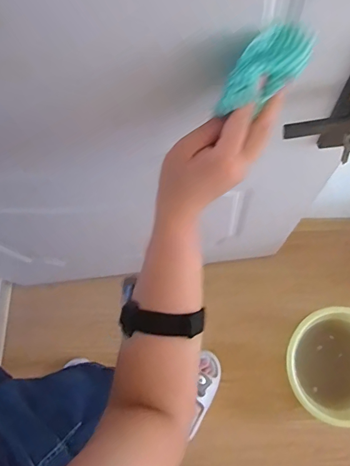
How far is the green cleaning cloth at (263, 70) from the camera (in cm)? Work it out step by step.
Opposite edges: (303, 27), (214, 116)
Physical span ~ 11.2 cm
Span in the image = sqrt((303 - 214)**2 + (116 - 27)**2) = 126 px
Focal length ~ 410 px
Depth = focal length * physical span / span in the image = 410 * 11.2 / 126 = 36.4 cm
